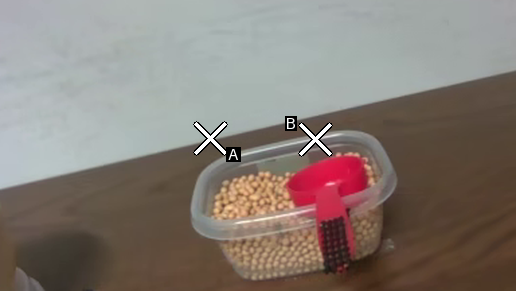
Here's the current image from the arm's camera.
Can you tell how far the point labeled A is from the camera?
Around 63.4 cm
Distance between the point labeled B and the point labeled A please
Around 26.5 cm
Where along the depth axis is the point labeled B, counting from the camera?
Around 39.7 cm
